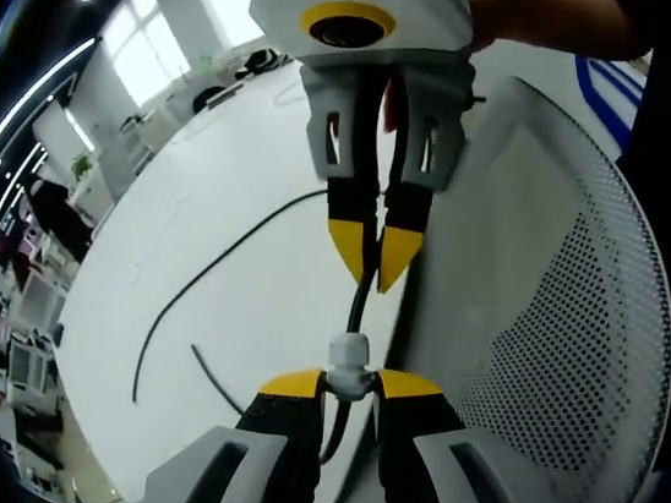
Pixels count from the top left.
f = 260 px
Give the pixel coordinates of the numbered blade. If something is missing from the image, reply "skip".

skip

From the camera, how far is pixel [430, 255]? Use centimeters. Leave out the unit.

30.9

